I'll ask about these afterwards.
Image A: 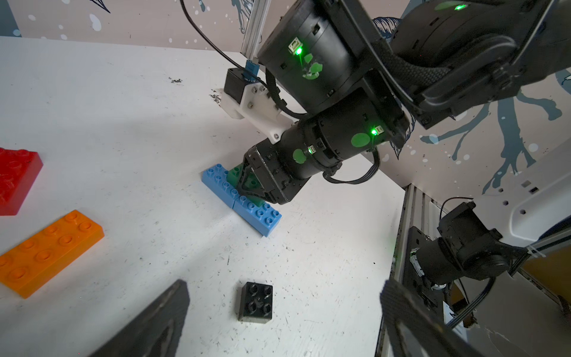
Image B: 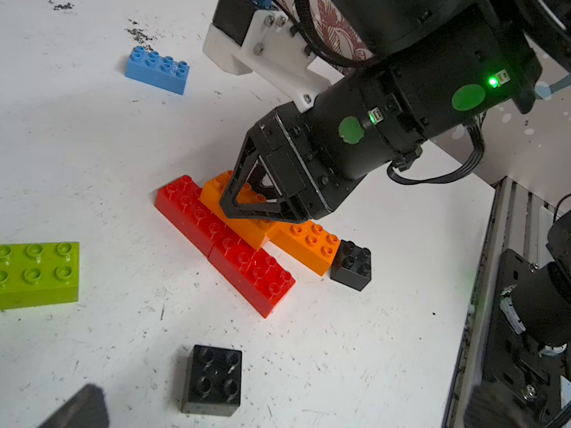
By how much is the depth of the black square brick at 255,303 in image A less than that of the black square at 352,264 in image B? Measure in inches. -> 4.6in
